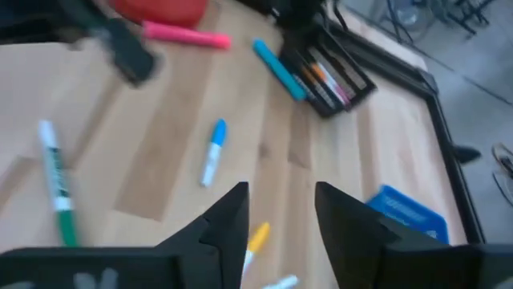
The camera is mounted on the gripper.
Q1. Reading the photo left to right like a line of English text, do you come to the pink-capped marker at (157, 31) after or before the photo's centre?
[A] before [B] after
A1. [A]

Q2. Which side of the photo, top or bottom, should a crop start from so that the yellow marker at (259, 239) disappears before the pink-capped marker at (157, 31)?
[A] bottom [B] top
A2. [A]

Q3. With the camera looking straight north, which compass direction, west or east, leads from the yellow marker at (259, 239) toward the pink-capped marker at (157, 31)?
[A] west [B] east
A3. [A]

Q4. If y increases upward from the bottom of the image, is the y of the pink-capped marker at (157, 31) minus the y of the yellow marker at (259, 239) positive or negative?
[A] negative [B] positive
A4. [B]

